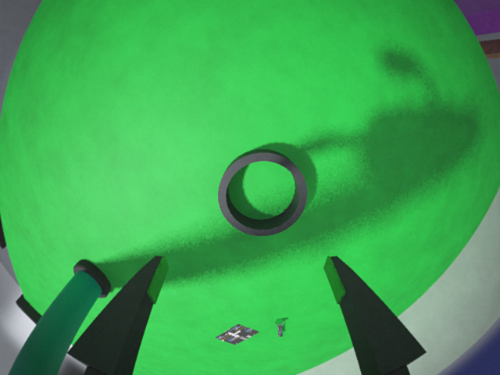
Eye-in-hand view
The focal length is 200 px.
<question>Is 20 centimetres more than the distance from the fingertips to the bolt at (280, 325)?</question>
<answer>no</answer>
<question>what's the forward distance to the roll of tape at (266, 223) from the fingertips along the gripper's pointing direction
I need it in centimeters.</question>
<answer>11.0</answer>
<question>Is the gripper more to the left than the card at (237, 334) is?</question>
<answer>no</answer>
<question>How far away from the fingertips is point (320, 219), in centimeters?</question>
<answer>16.1</answer>
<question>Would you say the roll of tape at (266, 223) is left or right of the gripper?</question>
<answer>right</answer>
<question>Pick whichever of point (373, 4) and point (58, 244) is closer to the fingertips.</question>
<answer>point (373, 4)</answer>
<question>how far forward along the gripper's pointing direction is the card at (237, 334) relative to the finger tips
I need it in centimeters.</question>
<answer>9.7</answer>
